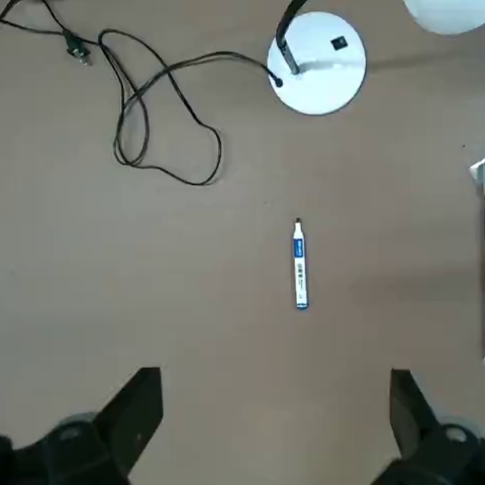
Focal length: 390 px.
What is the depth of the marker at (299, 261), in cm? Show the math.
Actual size ≈ 13.6 cm
Opposite edges: (297, 218), (302, 309)
Size in the image = √((302 − 297)² + (309 − 218)²) = 91 px
Distance = focal length × actual size / size in the image = 390 × 13.6 / 91 = 58.3 cm
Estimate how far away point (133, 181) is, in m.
0.60
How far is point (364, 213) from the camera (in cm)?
58.1
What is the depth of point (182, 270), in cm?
60.6
